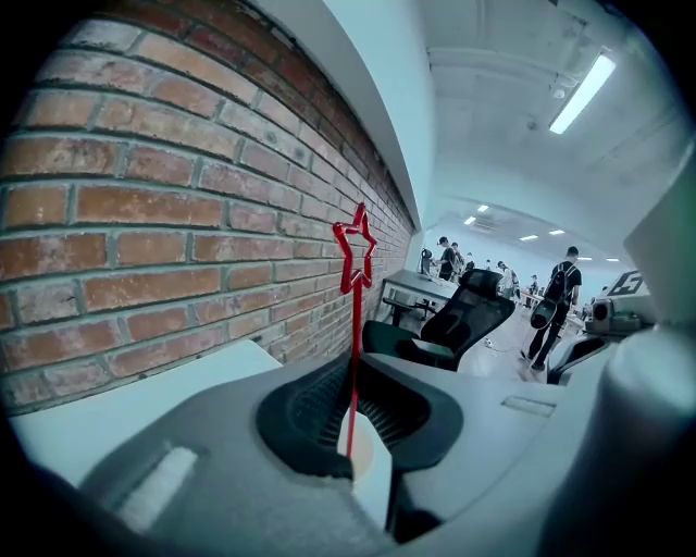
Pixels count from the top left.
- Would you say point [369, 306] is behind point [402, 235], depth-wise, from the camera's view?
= No.
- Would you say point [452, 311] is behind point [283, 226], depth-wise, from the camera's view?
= Yes.
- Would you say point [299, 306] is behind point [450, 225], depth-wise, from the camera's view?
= No.
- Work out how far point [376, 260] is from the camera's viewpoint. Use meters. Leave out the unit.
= 1.106
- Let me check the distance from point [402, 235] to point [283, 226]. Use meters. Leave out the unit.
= 1.614
